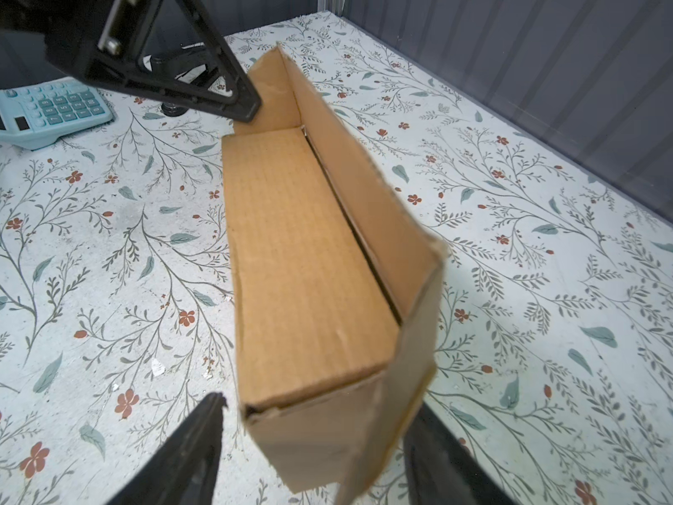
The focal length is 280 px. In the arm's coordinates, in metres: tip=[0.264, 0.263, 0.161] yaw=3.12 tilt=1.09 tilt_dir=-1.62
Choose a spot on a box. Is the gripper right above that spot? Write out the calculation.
Box: at (337, 264)
Where the gripper would land: (298, 439)
Gap right in the image ~ 0.008 m
Gap up in the image ~ 0.038 m
Image right, in the arm's axes = (cos(yaw), sin(yaw)) = (cos(3.12), sin(3.12)) = (-1.000, 0.022)
Image up, in the arm's axes = (-sin(yaw), cos(yaw)) = (-0.022, -1.000)
Move = gap right * image right + gap up * image up = 0.008 * (-1.000, 0.022) + 0.038 * (-0.022, -1.000) = (-0.009, -0.038) m
Target = tip + move = (0.264, 0.263) + (-0.009, -0.038) = (0.255, 0.225) m
Distance to move = sqrt((-0.009)**2 + (-0.038)**2) = 0.039 m
Lined up (within 0.02 m)? 0.039 >= 0.02, so no
